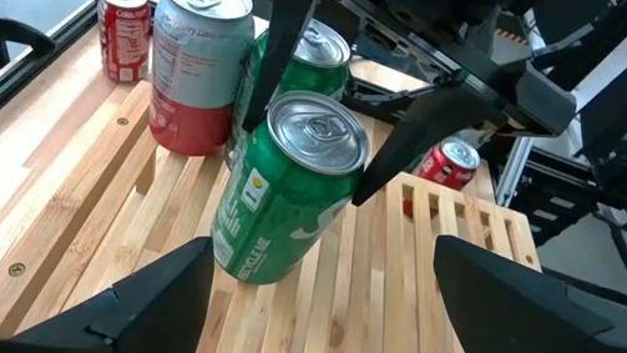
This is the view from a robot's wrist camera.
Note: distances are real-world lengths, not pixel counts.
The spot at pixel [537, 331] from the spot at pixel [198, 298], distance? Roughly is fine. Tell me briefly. approx 0.07 meters
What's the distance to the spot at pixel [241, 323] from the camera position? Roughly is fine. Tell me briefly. It's about 0.26 meters away.
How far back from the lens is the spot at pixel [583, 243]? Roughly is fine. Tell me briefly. Looks like 2.25 meters.
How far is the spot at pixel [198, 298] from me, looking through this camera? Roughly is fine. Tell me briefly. Its depth is about 0.09 meters.
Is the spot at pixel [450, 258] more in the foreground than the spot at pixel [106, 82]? Yes.
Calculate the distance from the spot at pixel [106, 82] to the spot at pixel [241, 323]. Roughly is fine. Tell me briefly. It comes to 0.47 meters.
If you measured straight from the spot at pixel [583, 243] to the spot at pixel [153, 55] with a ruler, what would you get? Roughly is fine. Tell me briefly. It's about 2.58 meters.
